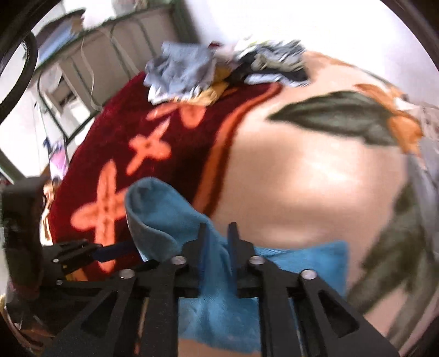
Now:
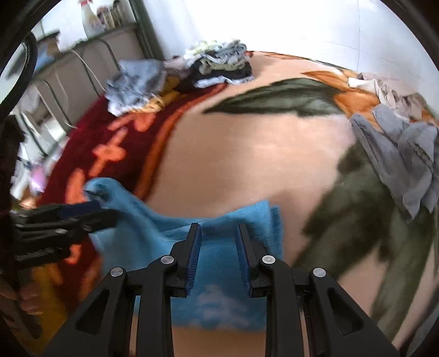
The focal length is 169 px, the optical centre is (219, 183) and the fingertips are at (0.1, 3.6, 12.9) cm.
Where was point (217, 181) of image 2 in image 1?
[287, 207]
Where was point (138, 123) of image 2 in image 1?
[184, 117]
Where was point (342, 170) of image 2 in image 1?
[395, 208]
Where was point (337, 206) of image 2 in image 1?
[389, 243]
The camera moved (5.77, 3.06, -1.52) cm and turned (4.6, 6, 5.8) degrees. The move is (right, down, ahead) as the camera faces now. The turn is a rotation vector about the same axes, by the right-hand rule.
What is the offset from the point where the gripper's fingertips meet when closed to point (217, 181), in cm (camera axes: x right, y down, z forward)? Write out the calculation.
In image 1: (287, 207)
Lens distortion: too large to triangulate
Depth by eye ≈ 16.3 cm
Right of the camera = (x - centre x) · depth / focal length = (217 - 219) · 16.3 / 169 = -0.2 cm
Down from the camera = (y - centre y) · depth / focal length = (181 - 183) · 16.3 / 169 = -0.2 cm
Offset = (right, down, depth) - fingertips = (-0.2, -0.2, 16.3) - (0.1, 3.6, 12.9) = (-0.3, -3.8, 3.4) cm
Between the fingers? no
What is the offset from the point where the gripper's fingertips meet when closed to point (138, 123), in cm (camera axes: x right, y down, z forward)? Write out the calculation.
In image 1: (184, 117)
Lens distortion: too large to triangulate
Depth by eye ≈ 27.2 cm
Right of the camera ≈ -15.0 cm
Down from the camera ≈ -11.1 cm
Offset = (right, down, depth) - fingertips = (-15.0, -11.1, 27.2) - (0.1, 3.6, 12.9) = (-15.1, -14.7, 14.3) cm
Between the fingers? no
